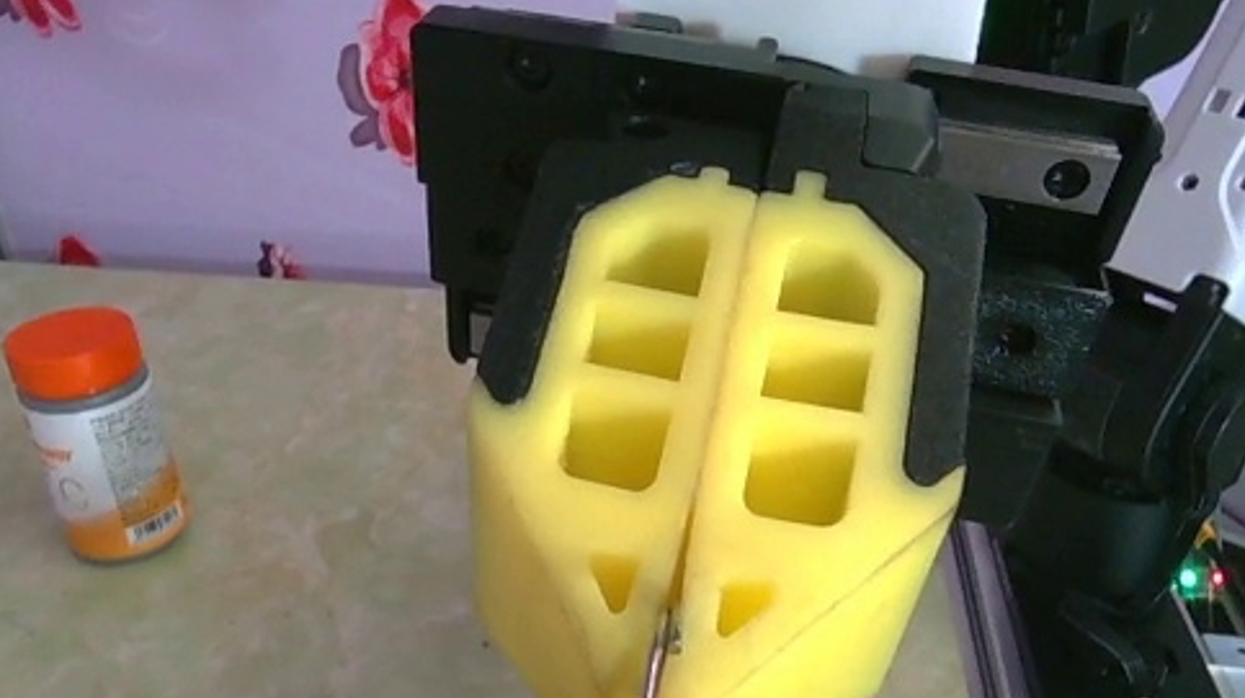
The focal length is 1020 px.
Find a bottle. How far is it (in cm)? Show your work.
Location: (96, 433)
Endpoints: (62, 311), (133, 558)
Span in pixels = sqrt((133 - 62)^2 + (558 - 311)^2) = 257 px
Actual span ≈ 11.5 cm
Distance from the camera = focal length * actual span / span in pixels = 1020 * 11.5 / 257 = 45.6 cm
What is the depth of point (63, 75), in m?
0.739
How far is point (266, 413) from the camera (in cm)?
58.0
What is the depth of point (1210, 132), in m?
0.353
